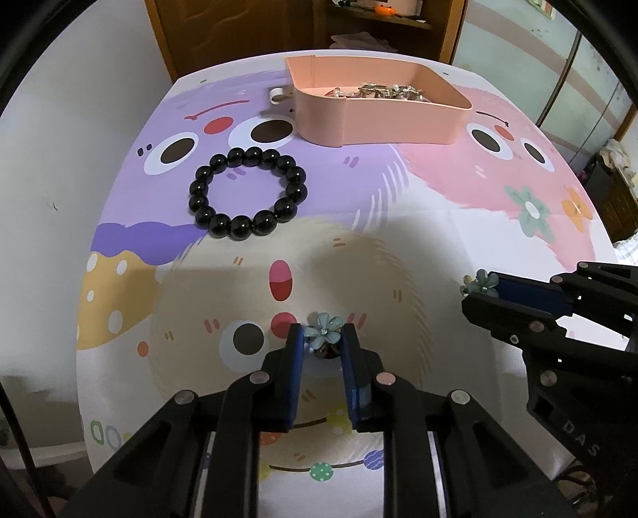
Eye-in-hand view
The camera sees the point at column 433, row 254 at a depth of 0.150 metres.
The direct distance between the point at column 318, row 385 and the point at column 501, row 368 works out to 0.121 metres.
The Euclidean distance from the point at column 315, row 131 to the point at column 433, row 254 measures 0.134 metres.
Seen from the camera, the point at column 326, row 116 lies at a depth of 0.163 metres.
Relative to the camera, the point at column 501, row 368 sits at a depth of 0.118 metres.
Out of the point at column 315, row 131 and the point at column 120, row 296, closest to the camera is the point at column 120, row 296.
